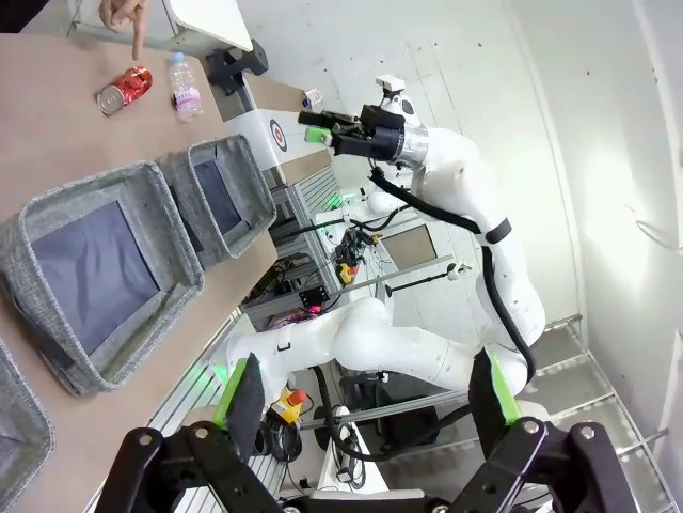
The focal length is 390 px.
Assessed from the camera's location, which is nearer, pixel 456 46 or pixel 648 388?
pixel 648 388

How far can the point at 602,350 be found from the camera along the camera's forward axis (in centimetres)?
323.9

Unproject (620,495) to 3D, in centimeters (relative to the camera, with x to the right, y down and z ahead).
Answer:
(6.4, 5.4, 6.1)

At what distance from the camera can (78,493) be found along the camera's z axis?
1.002 feet

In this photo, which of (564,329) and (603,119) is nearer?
(603,119)

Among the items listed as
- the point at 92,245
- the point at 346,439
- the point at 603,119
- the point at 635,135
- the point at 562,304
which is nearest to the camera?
the point at 92,245

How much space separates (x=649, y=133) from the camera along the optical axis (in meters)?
1.58

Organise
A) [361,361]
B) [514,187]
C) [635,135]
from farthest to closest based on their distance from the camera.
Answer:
[514,187] → [635,135] → [361,361]

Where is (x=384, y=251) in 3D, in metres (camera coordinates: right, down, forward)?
(0.289, -0.078, 2.890)

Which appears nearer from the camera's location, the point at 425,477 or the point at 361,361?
the point at 361,361

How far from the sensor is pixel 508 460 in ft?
0.26

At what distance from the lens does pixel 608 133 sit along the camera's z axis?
2.08m

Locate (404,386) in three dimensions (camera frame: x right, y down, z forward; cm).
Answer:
(53.6, 112.8, 337.8)

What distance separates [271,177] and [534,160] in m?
2.60

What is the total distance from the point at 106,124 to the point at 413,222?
7.936 ft

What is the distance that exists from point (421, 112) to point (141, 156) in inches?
121.18

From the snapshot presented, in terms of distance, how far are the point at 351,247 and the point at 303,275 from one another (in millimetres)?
353

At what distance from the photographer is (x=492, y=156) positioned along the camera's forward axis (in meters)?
3.30

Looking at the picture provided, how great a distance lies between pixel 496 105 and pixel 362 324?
3084 mm

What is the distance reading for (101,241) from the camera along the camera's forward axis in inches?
18.51

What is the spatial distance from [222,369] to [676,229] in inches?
90.22

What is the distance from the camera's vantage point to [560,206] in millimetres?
3341

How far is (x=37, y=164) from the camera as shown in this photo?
15.00 inches
